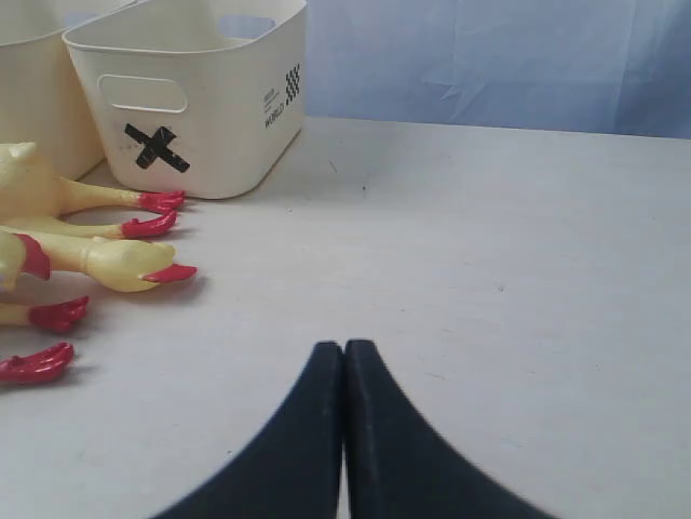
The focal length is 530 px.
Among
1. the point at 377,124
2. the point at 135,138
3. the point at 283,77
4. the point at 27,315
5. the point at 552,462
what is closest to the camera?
the point at 552,462

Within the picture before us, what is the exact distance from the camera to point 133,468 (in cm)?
28.4

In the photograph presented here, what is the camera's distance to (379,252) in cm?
43.9

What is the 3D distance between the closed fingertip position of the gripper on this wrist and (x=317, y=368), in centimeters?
2.1

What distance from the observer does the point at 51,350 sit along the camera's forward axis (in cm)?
33.8

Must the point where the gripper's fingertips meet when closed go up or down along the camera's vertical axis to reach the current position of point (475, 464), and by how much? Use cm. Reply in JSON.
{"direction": "down", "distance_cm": 8.9}

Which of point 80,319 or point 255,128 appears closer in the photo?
point 80,319

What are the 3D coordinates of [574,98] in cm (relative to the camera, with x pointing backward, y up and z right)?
(-72.1, 18.5, 31.0)

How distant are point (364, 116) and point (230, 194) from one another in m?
0.355

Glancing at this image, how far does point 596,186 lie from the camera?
52.3 cm

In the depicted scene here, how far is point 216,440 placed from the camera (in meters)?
0.297

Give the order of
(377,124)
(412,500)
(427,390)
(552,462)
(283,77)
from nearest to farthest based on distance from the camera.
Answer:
(412,500) → (552,462) → (427,390) → (283,77) → (377,124)

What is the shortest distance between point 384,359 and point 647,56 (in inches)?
22.45

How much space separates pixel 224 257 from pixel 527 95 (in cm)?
50.3

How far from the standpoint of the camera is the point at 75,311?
0.362 metres

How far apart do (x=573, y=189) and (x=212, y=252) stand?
13.64 inches

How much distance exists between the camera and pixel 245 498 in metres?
0.062

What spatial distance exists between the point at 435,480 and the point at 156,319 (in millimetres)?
342

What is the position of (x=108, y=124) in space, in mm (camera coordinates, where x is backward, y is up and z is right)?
(-481, 100, -211)

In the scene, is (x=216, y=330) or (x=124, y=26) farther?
(x=124, y=26)

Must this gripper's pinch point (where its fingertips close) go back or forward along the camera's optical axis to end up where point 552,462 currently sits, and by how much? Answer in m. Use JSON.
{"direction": "forward", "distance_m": 0.165}

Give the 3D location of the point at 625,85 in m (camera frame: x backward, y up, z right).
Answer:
(-0.699, 0.196, 0.366)

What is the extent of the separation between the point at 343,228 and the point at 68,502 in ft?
0.916

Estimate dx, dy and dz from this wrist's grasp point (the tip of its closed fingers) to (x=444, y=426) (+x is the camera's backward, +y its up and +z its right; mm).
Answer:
(-183, -76, 57)

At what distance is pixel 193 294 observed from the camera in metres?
0.397

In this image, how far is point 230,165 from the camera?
0.489 meters

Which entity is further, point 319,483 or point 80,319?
point 80,319
